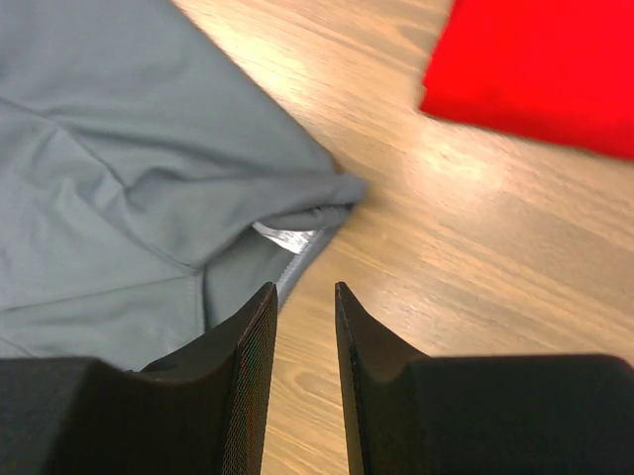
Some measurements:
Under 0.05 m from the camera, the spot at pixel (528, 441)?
Yes
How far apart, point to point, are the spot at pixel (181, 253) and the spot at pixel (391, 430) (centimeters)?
20
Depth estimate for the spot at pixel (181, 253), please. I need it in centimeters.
22
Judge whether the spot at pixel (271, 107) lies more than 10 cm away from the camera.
Yes
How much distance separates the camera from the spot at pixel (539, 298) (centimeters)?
22
